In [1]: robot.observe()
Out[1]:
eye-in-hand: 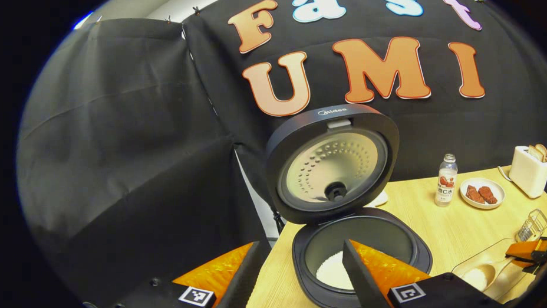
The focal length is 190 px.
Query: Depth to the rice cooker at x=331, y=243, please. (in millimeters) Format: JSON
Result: {"value_mm": 346}
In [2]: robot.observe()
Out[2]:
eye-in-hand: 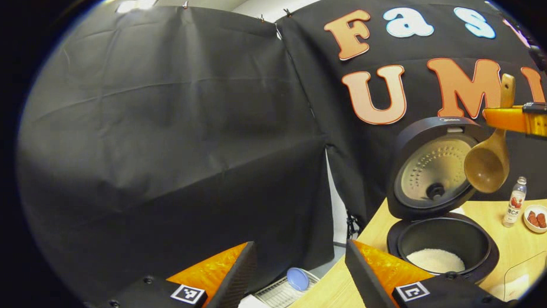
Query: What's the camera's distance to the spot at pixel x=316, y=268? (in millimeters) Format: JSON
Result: {"value_mm": 1226}
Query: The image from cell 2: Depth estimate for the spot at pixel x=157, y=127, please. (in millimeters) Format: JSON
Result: {"value_mm": 484}
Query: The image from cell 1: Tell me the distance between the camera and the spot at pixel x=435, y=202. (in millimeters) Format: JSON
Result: {"value_mm": 449}
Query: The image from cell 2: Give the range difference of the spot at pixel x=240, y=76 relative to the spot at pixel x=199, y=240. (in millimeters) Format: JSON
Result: {"value_mm": 222}
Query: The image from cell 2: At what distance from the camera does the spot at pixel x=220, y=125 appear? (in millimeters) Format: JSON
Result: {"value_mm": 649}
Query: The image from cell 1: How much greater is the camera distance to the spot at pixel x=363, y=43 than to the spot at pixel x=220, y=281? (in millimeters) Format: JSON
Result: {"value_mm": 464}
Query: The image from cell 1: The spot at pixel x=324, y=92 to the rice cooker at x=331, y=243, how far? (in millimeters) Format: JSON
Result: {"value_mm": 630}
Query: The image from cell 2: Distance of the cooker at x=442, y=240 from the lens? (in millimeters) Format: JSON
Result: {"value_mm": 257}
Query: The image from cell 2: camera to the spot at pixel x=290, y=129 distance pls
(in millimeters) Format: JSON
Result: {"value_mm": 913}
